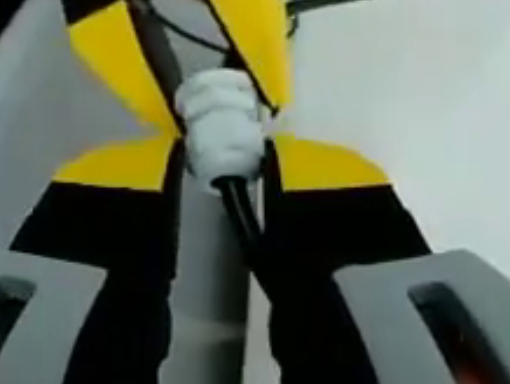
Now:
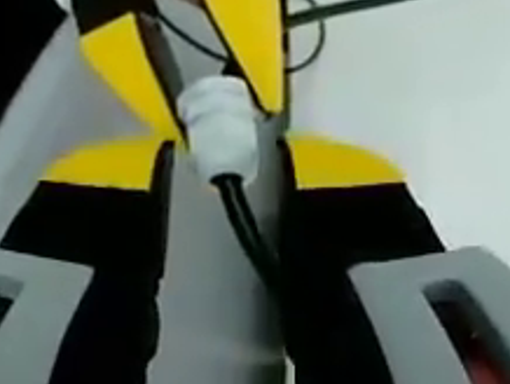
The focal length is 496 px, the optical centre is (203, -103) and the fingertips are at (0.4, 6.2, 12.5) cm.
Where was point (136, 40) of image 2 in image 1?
[129, 29]
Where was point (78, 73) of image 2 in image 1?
[49, 40]
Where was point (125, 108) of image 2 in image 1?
[115, 98]
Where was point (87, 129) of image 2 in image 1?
[58, 99]
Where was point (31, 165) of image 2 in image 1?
[0, 133]
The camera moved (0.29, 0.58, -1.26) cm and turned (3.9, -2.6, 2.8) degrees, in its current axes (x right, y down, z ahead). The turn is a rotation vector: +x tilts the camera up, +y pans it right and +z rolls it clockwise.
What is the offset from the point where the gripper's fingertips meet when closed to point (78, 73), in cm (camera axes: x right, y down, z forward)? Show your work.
Match in image 1: (49, 40)
Lens distortion: too large to triangulate
Estimated depth ≈ 31.7 cm
Right of the camera ≈ -8.6 cm
Down from the camera ≈ 12.1 cm
From the fingertips = (right, down, depth) - fingertips = (-8.6, 12.1, 31.7) - (0.4, 6.2, 12.5) = (-9.0, 5.9, 19.2) cm
Would closing now pinch that exact spot? no
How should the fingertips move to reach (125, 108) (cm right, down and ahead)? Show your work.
Match in image 1: (115, 98)
Lens distortion: too large to triangulate
Estimated depth ≈ 31.7 cm
Right of the camera ≈ -5.4 cm
Down from the camera ≈ 14.6 cm
From the fingertips = (right, down, depth) - fingertips = (-5.4, 14.6, 31.7) - (0.4, 6.2, 12.5) = (-5.8, 8.4, 19.2) cm
Would closing now pinch that exact spot? no
